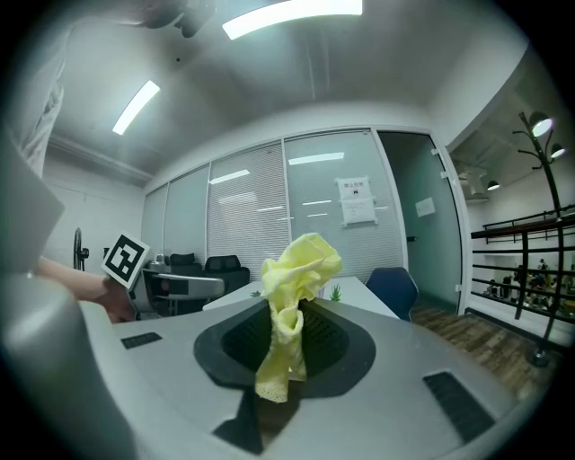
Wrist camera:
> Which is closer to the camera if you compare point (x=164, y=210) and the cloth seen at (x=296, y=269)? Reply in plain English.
The cloth seen at (x=296, y=269) is closer.
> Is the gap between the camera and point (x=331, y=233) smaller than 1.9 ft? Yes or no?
no
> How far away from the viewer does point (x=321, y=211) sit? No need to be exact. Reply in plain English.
I'd estimate 4 ft.
